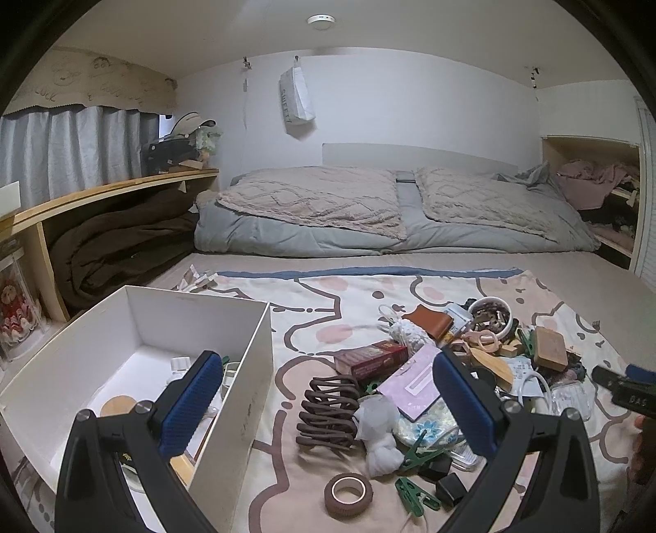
The brown spiral hair clip at x=328, y=412 farther than the open white cardboard box at x=239, y=424 by?
[A] 5 cm
[B] 7 cm
A

Find the depth of the patterned cream bed cover at x=328, y=311.
[A] 34 cm
[B] 24 cm
[C] 49 cm
C

Pixel x=227, y=118 — depth?
[A] 105 cm
[B] 173 cm
A

How far apart are the patterned cream bed cover at x=328, y=311 and the brown spiral hair clip at x=328, y=412 in real space, point to point?
[A] 54 cm
[B] 13 cm
[C] 110 cm
[D] 26 cm
D

How far off is pixel x=220, y=176 from whoever took this picture?
[A] 68 cm
[B] 118 cm
B

what is distance of pixel x=416, y=187 to the camera
[A] 187 cm
[B] 106 cm
B

From where the camera is, is pixel x=449, y=281 the more distant one compared to pixel x=474, y=310?
[A] Yes
[B] No
A

